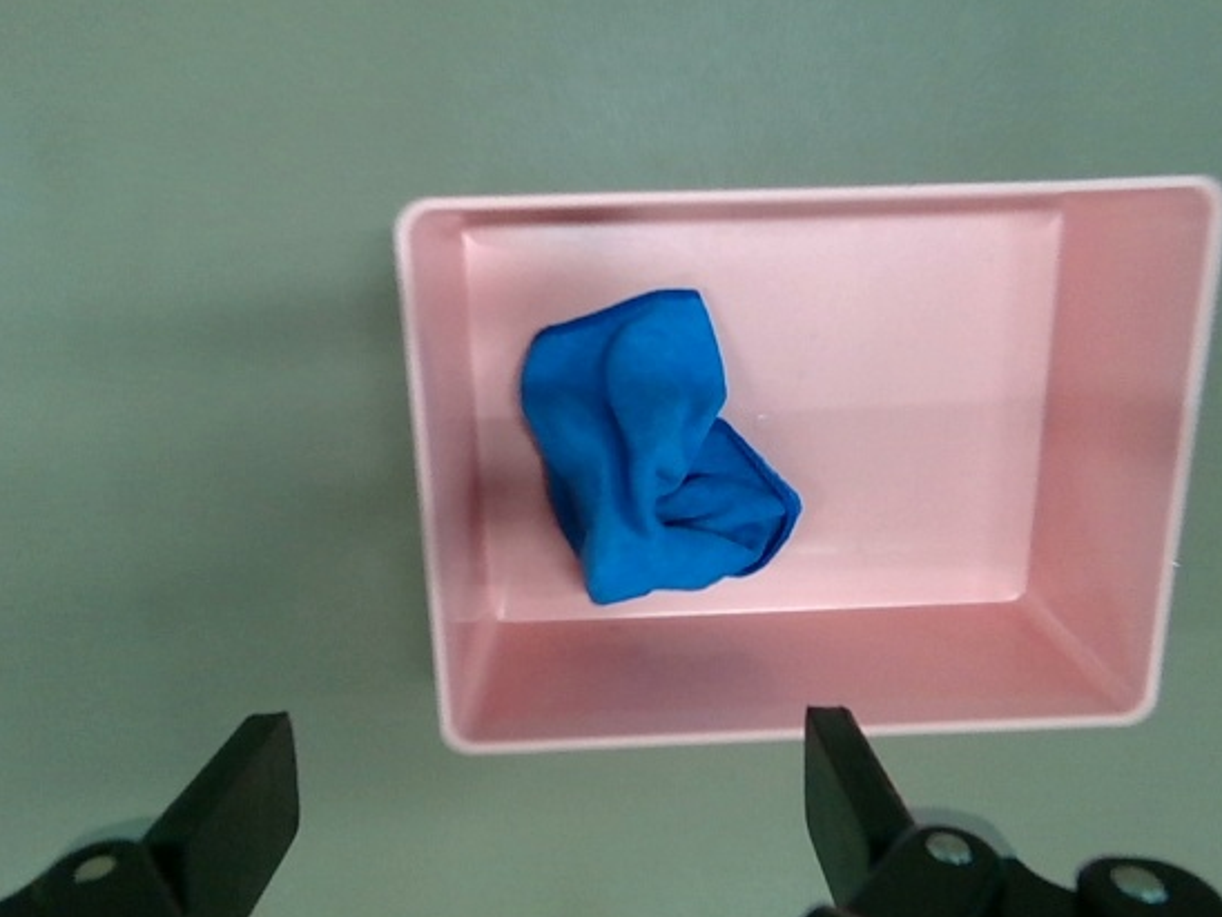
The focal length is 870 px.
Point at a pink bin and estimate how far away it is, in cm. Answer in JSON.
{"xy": [966, 362], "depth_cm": 43.9}
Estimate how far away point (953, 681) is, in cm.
41.5
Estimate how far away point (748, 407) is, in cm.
44.5
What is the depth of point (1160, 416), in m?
0.364
